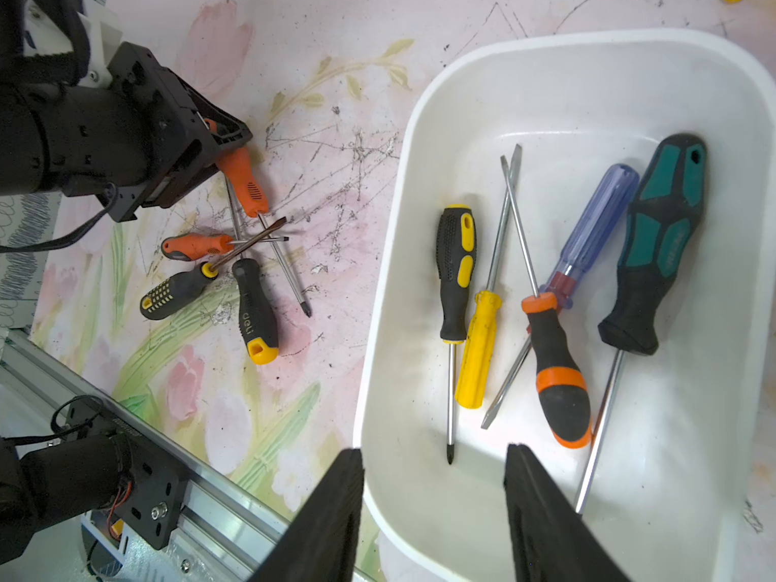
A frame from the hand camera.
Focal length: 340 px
<question>answer left or right: which way must the orange-and-black screwdriver at column 561, row 386 move to be horizontally centred in the image?</question>
<answer>left</answer>
<question>The orange-and-black screwdriver at column 561, row 386 is the goal: which vertical direction on screen gets the black-and-yellow screwdriver at column 175, row 293 there?</question>
<answer>down</answer>
<question>fingertips short of the plain yellow screwdriver at column 480, row 344 after moving the gripper 7 inches forward?</question>
<answer>no</answer>
<question>Using the wrist camera's axes, express the position of the black-and-yellow screwdriver at column 175, row 293 relative to the plain yellow screwdriver at column 480, row 344 as left/right, up/down and forward/back distances. Answer in inches. Roughly is fine.</question>
<answer>left 11, up 1, forward 4</answer>
<question>Relative to where the orange-and-black screwdriver at column 561, row 386 is, is the black-and-yellow screwdriver at column 175, row 293 farther from the lens or closer to it?</question>
<answer>farther</answer>
